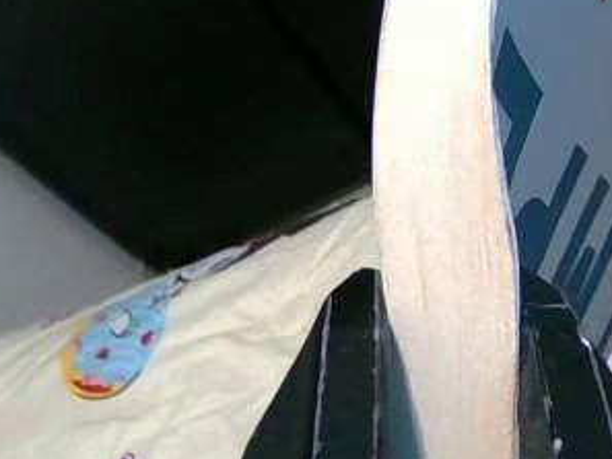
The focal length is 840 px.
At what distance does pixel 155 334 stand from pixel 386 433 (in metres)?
0.65

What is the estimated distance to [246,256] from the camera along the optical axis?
29.10 inches

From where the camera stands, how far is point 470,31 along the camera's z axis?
88mm

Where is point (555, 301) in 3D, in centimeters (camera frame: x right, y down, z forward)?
(2.6, 0.8, 8.9)

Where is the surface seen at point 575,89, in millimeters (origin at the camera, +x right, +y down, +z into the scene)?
(41, -21, 125)

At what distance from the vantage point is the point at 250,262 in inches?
28.64

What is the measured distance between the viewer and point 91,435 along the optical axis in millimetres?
696

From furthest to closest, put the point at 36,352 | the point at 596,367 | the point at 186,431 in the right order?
the point at 36,352
the point at 186,431
the point at 596,367

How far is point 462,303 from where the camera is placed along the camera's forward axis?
88 millimetres

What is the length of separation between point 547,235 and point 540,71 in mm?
32

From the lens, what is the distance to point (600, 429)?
7.7 cm

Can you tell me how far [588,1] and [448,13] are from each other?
4.1cm

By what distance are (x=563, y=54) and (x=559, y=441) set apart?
0.204 ft

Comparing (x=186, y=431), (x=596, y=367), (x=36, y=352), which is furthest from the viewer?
(x=36, y=352)

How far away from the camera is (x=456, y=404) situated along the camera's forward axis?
0.09 metres

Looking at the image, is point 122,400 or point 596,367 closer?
point 596,367

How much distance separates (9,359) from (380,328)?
0.81 m

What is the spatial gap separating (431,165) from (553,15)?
0.120 ft

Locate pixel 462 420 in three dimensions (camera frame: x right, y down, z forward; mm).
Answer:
(16, 19, 88)

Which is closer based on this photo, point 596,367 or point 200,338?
point 596,367

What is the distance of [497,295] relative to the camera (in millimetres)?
87

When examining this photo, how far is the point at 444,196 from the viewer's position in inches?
3.51
